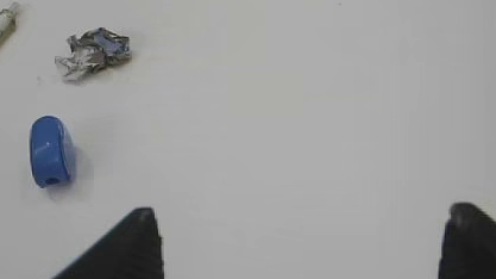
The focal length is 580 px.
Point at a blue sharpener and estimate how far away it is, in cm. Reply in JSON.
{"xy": [49, 152], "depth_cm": 34.8}
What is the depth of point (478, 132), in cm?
41.7
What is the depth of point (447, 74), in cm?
44.9
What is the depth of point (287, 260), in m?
0.349
